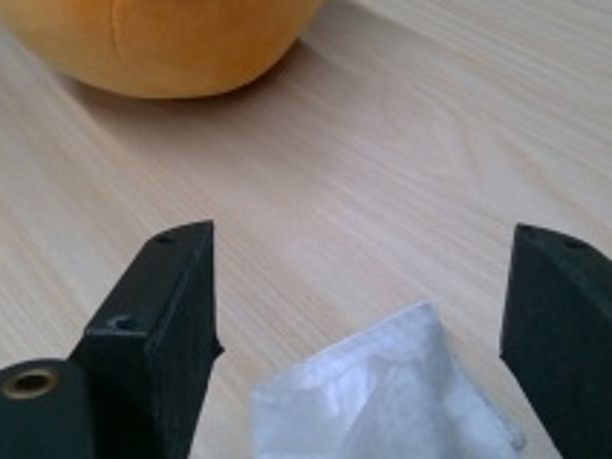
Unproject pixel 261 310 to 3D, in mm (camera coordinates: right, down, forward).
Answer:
(-14, 25, 193)

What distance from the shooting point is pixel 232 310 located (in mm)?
194

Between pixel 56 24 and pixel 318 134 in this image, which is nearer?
pixel 56 24

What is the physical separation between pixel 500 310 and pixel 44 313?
14.2cm

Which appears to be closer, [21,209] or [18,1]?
[18,1]

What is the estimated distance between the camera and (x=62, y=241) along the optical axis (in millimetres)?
221

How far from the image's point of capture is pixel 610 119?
232 mm

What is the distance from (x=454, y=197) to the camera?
8.45 inches

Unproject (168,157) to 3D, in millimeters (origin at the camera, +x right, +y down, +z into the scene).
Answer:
(-53, -28, 244)

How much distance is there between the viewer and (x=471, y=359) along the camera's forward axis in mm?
176

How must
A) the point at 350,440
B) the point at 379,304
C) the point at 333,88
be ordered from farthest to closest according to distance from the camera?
1. the point at 333,88
2. the point at 379,304
3. the point at 350,440

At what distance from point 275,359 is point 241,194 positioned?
0.225 feet

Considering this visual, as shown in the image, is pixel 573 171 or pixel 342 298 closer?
pixel 342 298

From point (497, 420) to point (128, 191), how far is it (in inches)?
5.95

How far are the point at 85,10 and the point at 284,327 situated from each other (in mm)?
121

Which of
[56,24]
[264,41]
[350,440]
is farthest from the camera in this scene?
[264,41]

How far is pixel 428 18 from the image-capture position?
287 mm

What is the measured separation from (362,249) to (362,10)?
0.145 m

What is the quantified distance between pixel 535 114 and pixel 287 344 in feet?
0.434

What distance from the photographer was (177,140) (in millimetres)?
250

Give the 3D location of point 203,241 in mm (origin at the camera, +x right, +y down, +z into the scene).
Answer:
(-15, 2, 95)

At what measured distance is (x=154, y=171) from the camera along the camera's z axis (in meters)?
0.239

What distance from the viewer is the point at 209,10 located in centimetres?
20.7
